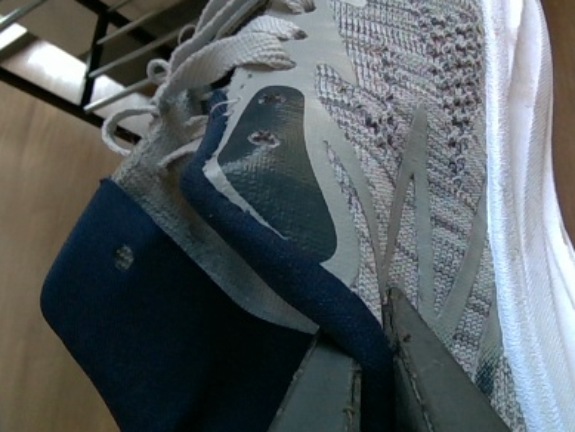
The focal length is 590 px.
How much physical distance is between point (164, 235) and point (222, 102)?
37 millimetres

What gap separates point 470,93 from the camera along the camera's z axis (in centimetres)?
13.5

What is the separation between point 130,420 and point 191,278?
35mm

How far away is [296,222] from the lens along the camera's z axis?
91 mm

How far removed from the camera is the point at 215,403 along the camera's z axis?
13.2cm

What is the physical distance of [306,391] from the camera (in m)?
0.073

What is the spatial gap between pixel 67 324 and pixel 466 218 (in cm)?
9.4

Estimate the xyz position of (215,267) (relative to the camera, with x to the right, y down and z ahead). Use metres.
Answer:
(-0.015, 0.011, 0.129)

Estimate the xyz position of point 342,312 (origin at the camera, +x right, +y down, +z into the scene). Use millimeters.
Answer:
(8, 14, 84)

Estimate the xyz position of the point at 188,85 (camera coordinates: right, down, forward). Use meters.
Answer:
(-0.021, -0.029, 0.128)

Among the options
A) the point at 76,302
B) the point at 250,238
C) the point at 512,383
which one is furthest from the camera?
the point at 76,302

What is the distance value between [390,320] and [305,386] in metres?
0.017

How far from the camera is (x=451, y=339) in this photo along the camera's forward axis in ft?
0.374

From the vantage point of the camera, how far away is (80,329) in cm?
14.0

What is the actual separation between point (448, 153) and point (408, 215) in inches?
0.81

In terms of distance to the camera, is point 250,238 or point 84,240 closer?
point 250,238

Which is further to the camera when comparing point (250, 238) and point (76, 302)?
point (76, 302)

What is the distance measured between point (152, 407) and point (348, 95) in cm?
8.1

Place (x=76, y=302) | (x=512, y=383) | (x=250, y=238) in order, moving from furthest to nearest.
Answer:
(x=76, y=302) → (x=512, y=383) → (x=250, y=238)

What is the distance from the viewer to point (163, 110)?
13.3 centimetres

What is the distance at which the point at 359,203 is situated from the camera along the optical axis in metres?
0.097

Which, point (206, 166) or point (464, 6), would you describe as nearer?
point (206, 166)

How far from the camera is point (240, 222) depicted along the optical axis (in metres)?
0.088
